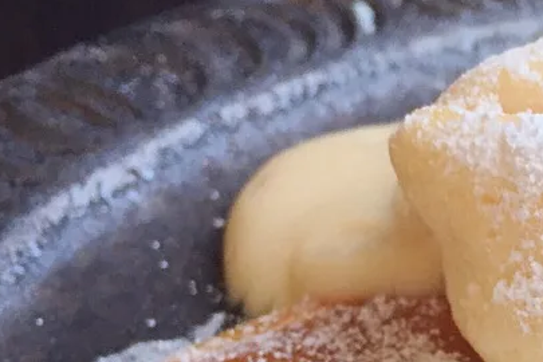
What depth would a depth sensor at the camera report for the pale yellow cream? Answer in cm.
30.2
